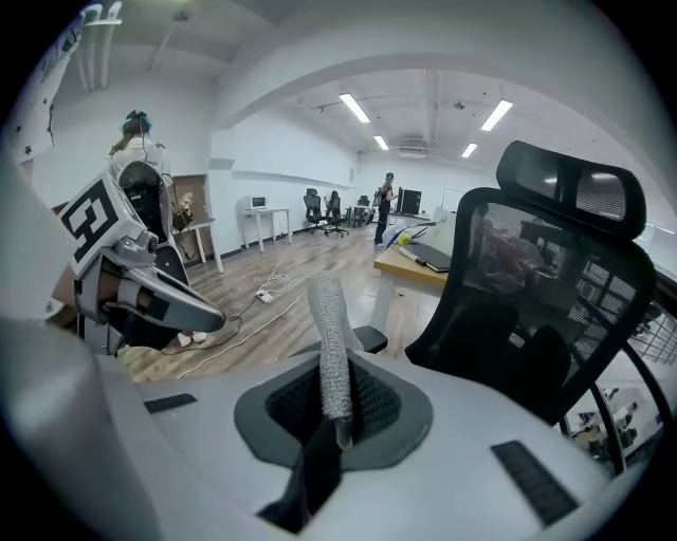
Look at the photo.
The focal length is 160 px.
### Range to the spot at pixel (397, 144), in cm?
Approximately 424.6 centimetres

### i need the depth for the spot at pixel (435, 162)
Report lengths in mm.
Approximately 4283 millimetres

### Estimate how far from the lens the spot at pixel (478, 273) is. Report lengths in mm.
Approximately 305 millimetres

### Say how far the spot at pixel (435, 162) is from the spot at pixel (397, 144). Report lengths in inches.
Approximately 56.4 inches

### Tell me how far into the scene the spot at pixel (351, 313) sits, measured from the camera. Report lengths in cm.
Approximately 139.0 centimetres

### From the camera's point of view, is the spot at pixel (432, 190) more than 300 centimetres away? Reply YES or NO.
YES

